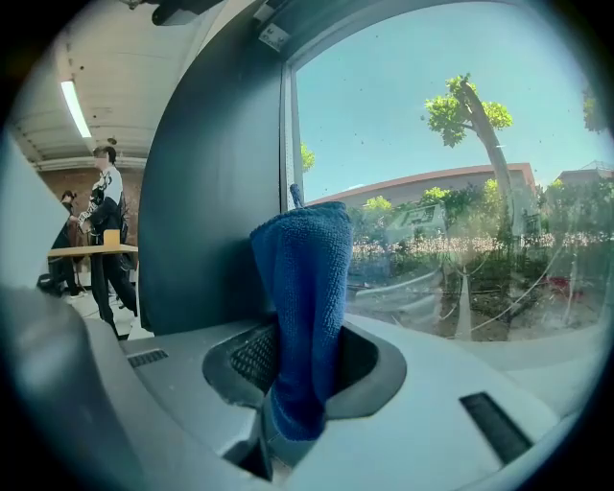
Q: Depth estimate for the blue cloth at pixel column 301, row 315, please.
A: roughly 7.5 centimetres
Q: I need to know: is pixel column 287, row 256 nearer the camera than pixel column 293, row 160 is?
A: yep
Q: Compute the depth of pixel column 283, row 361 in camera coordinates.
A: roughly 7.7 centimetres
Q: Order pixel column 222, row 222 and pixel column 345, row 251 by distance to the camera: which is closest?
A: pixel column 345, row 251
